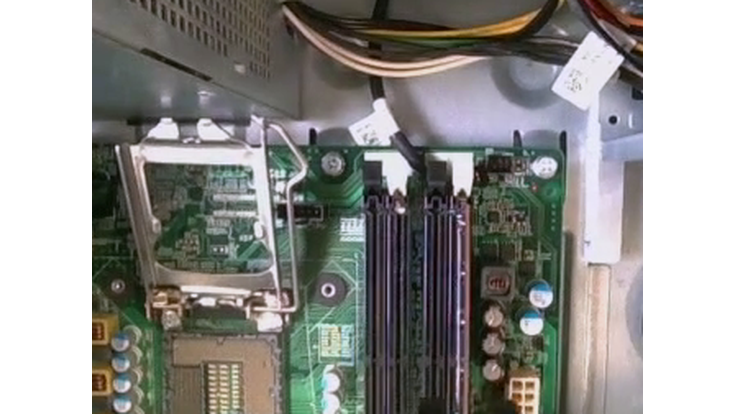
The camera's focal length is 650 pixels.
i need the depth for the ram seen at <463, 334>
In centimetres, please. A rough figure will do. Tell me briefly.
It's about 20 centimetres away.
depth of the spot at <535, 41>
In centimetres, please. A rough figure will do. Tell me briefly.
Close to 21 centimetres.
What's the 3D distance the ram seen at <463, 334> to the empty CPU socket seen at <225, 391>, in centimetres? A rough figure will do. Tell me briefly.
Roughly 9 centimetres in a straight line.
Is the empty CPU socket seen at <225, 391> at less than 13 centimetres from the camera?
no
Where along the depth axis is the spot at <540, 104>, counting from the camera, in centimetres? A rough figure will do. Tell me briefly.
Approximately 23 centimetres.
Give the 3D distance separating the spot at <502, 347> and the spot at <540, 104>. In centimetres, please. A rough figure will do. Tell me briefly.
The distance is about 9 centimetres.
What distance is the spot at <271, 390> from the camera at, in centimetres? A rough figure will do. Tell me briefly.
Looks like 23 centimetres.
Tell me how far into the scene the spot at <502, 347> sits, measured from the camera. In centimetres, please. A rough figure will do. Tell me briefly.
The camera is 21 centimetres from the spot at <502, 347>.
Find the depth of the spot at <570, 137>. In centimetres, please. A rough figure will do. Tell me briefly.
23 centimetres, roughly.
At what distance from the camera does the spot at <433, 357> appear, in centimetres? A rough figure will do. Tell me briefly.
22 centimetres, roughly.
